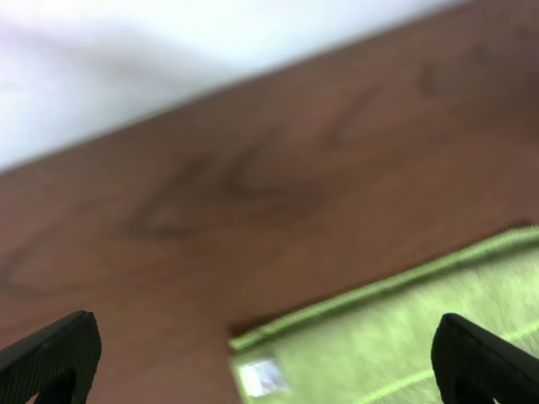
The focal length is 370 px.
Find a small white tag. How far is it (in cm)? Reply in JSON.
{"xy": [262, 377], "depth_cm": 25.1}
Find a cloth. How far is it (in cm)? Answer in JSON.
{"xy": [341, 352], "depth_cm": 26.3}
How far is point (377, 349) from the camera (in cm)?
26.7
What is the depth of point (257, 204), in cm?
32.5
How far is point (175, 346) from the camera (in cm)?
27.6
